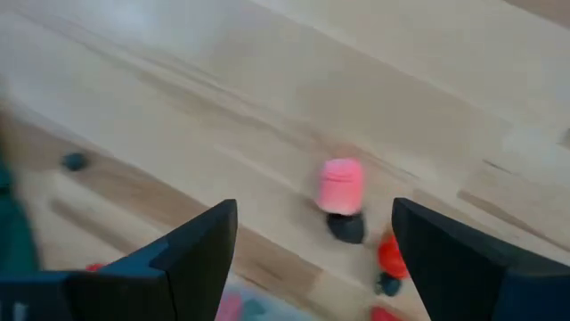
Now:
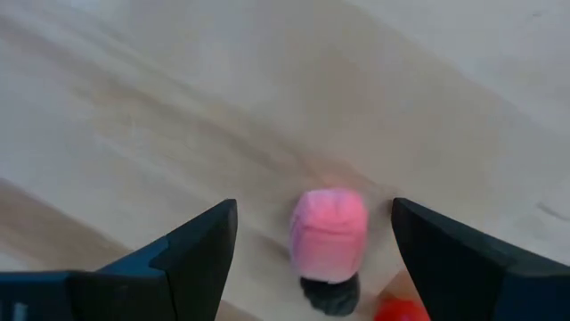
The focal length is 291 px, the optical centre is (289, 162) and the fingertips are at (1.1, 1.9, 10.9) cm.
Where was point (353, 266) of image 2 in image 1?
[356, 203]
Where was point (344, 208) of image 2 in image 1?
[348, 168]
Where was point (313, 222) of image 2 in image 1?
[328, 176]
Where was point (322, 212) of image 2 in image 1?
[334, 170]
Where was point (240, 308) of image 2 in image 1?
[283, 246]
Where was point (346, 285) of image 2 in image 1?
[354, 220]
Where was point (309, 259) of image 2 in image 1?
[327, 199]
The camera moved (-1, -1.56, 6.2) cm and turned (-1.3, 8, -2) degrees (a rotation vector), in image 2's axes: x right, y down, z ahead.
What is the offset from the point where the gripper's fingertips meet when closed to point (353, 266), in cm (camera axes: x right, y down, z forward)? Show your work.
Same point in image 1: (356, 203)
Lens distortion: small
Corrected for the turn = (356, 203) rotated by (1.3, -8, 2) degrees = (313, 197)
Disparity in y = 197 - 266 = -69 px
Pixels from centre = 197 - 162 = 35 px
Depth = (focal length * move down - pixels from centre * move ahead) / disparity = (291 * (-1.56) - 35 * 6.2) / (-69) = (-453.96 - 217) / (-69) = -670.96 / (-69) = 9.7 cm
Right of the camera = (x - centre x) * depth / focal length = (353 - 289) * 9.7 / 291 = 2.1 cm
Down from the camera = (y - centre y) * depth / focal length = (266 - 162) * 9.7 / 291 = 3.5 cm
Offset = (right, down, depth) - fingertips = (2.1, 3.5, 9.7) - (1.1, 1.9, 10.9) = (1.0, 1.6, -1.2) cm
Between the fingers? maybe
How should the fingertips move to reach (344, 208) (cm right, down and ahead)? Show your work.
Same point in image 1: (348, 168)
Lens distortion: small
Corrected for the turn = (348, 168) rotated by (1.3, -8, 2) degrees = (306, 163)
Disparity in y = 163 - 208 = -45 px
Pixels from centre = 163 - 162 = 1 px
Depth = (focal length * move down - pixels from centre * move ahead) / disparity = (291 * (-1.56) - 1 * 6.2) / (-45) = (-453.96 - 6.2) / (-45) = -460.16 / (-45) = 10.2 cm
Right of the camera = (x - centre x) * depth / focal length = (344 - 289) * 10.2 / 291 = 1.9 cm
Down from the camera = (y - centre y) * depth / focal length = (208 - 162) * 10.2 / 291 = 1.6 cm
Offset = (right, down, depth) - fingertips = (1.9, 1.6, 10.2) - (1.1, 1.9, 10.9) = (0.8, -0.3, -0.7) cm
Between the fingers? yes
